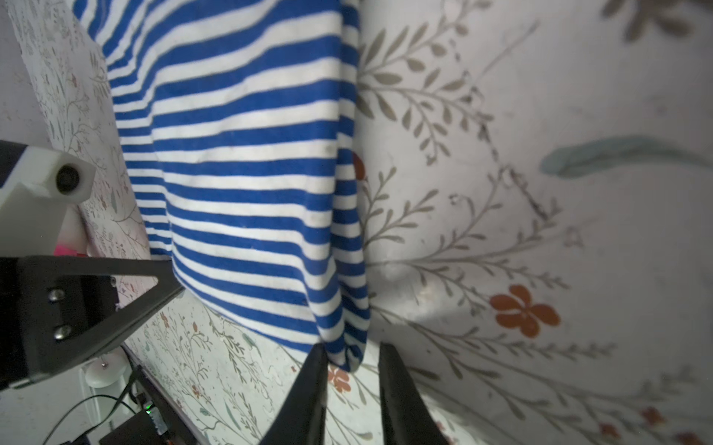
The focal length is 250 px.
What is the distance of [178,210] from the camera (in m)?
0.12

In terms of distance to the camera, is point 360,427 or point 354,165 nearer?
point 354,165

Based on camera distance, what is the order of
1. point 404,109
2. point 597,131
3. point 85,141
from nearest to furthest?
point 597,131 < point 404,109 < point 85,141

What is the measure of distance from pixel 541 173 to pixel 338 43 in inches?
2.32

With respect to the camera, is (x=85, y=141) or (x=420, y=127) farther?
(x=85, y=141)

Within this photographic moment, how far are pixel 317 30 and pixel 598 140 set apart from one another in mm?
70

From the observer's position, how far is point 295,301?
0.327ft

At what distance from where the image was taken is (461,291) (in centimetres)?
7.5

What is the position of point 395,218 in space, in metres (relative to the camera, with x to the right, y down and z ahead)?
(0.013, 0.001, 0.082)

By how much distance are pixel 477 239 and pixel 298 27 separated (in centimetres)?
7.3

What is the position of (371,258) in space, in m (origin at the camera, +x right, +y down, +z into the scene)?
(0.006, 0.014, 0.091)

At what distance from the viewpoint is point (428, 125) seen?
0.07m

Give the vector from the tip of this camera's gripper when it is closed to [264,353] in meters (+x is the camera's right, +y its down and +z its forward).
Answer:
(-0.055, 0.029, 0.060)

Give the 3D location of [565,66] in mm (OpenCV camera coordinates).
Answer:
(44, -29, 51)

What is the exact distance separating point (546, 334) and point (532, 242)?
0.077 ft

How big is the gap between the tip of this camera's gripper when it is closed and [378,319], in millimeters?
17

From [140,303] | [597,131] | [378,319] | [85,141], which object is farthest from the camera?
[85,141]

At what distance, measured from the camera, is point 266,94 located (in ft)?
0.25

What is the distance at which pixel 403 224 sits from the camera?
8.1 cm

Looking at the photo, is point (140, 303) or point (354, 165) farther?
point (140, 303)

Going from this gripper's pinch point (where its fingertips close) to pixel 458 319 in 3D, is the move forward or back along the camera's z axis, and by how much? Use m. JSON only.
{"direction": "back", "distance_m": 0.017}

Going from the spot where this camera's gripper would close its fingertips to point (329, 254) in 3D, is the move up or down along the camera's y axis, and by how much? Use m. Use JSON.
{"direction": "up", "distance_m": 0.038}

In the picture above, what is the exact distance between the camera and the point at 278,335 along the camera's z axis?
10.8 centimetres

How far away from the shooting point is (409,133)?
7.3 centimetres

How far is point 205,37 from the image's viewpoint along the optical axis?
80 mm

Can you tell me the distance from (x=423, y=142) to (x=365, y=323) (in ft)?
0.21

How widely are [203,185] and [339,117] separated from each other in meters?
0.07
